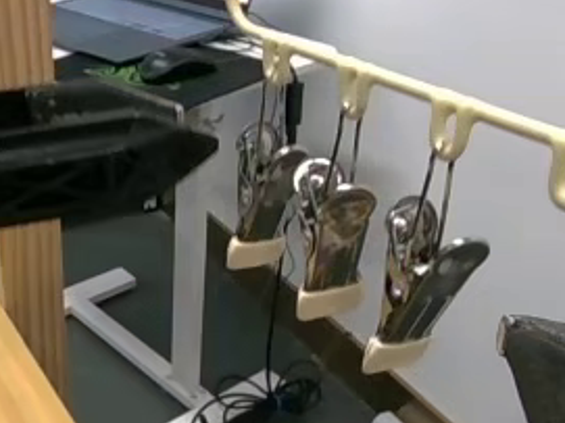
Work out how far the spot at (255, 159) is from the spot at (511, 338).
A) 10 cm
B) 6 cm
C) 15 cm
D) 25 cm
C
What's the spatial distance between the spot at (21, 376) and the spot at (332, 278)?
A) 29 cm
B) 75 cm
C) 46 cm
A
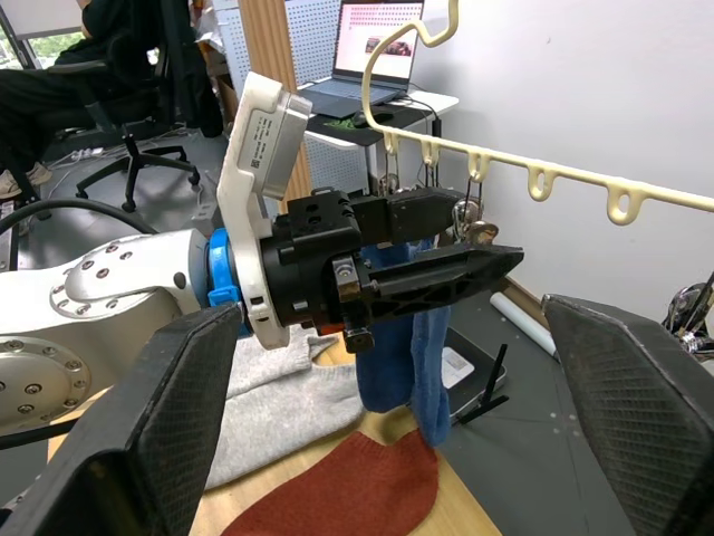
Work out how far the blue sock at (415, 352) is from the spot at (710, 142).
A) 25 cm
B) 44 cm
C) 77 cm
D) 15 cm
C
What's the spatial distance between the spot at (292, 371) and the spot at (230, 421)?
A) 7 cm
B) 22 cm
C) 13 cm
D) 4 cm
A
